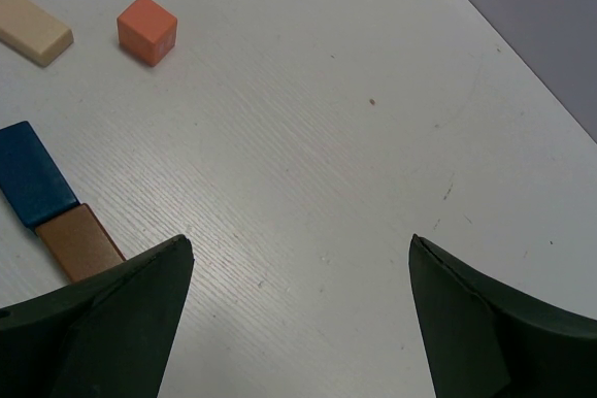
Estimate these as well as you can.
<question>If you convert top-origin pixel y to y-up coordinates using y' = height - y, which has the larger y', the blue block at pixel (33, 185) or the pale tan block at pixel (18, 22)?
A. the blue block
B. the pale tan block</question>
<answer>B</answer>
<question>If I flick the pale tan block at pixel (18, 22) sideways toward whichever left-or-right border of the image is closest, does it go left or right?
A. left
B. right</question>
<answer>A</answer>
